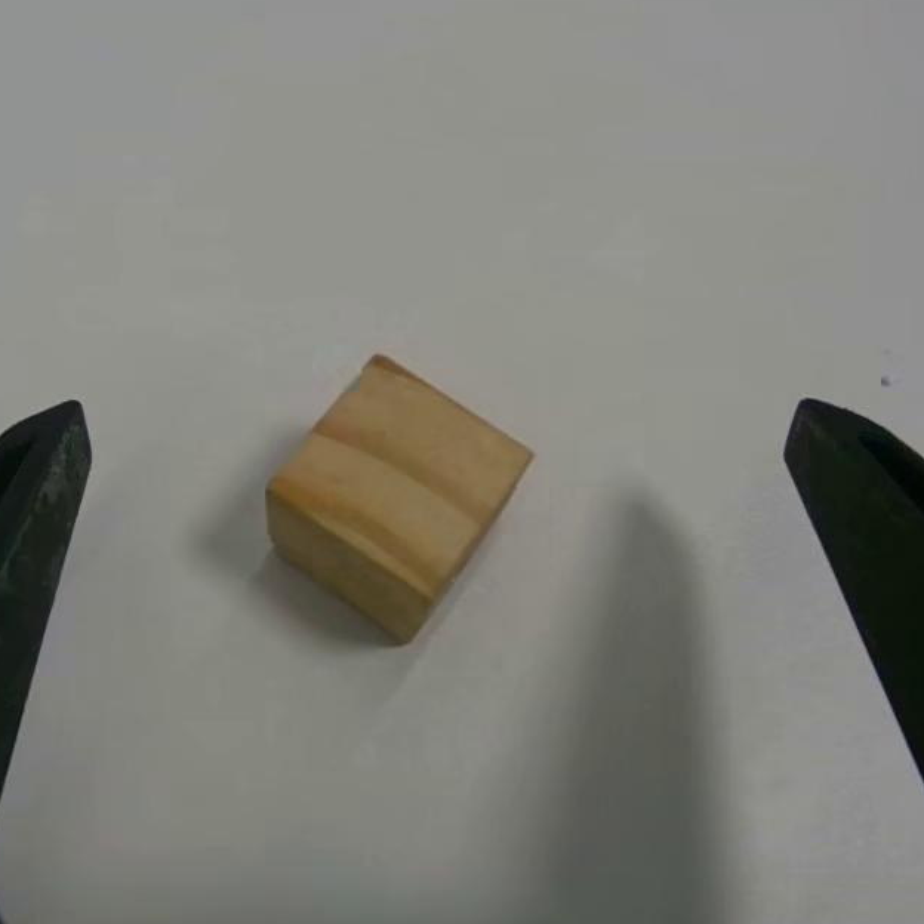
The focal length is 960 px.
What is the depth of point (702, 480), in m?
0.152
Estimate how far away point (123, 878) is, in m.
0.126
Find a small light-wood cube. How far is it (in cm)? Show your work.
Position in the image: (390, 493)
Endpoints: (309, 435), (471, 551)
Apparent span = √((471 - 309)² + (551 - 435)²) = 199 px
Real span ≈ 2.5 cm
Depth = focal length × real span / apparent span = 960 × 2.5 / 199 = 12.1 cm
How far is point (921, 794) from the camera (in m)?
0.133
